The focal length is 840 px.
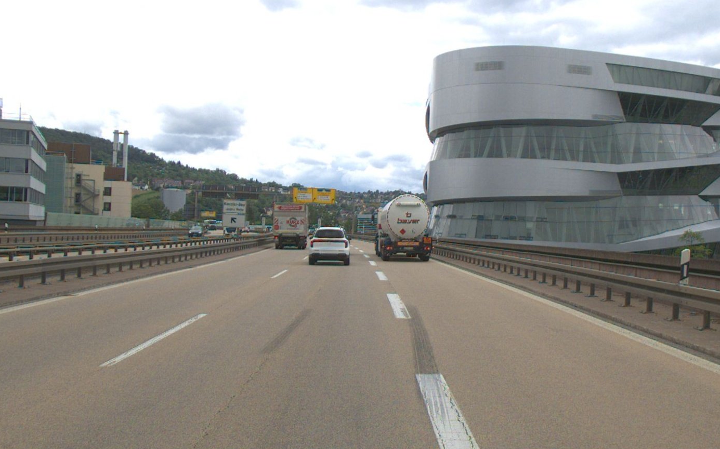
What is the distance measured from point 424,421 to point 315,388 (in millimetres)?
1723

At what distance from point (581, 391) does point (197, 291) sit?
552 inches

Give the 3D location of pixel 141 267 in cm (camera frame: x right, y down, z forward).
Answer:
(-781, 147, 3020)

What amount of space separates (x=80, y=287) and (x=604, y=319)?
12.6m

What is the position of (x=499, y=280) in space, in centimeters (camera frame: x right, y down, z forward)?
(458, 176, 2750)

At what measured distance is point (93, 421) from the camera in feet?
22.4

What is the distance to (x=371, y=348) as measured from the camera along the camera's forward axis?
11281mm

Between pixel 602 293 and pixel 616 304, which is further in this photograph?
pixel 602 293

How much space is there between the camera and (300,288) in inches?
892

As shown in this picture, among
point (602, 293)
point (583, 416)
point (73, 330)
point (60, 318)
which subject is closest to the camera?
point (583, 416)

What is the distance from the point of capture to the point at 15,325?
1337 cm

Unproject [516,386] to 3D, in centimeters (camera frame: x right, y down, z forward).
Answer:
(160, 158, 852)

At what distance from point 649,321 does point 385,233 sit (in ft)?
119

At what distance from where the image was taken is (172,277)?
1043 inches

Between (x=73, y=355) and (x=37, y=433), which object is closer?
(x=37, y=433)

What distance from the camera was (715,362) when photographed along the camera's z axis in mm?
10326

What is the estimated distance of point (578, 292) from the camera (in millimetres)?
21025

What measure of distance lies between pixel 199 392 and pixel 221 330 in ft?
16.4

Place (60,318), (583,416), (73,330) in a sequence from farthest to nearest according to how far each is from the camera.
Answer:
(60,318) > (73,330) > (583,416)

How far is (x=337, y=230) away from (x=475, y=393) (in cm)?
2901

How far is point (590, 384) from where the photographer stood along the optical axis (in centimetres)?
868

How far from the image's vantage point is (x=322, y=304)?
17.6 meters
